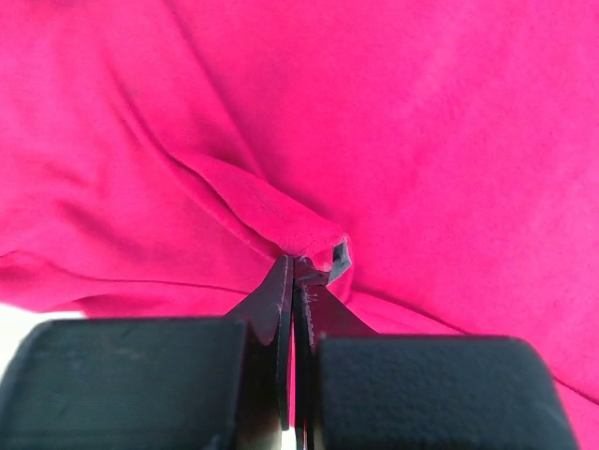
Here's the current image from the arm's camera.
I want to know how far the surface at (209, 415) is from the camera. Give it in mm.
31

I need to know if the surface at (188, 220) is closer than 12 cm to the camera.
no

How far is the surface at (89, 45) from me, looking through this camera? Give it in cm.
15.9

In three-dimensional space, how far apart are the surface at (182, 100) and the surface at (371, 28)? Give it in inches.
3.6

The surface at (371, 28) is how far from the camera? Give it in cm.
16.4

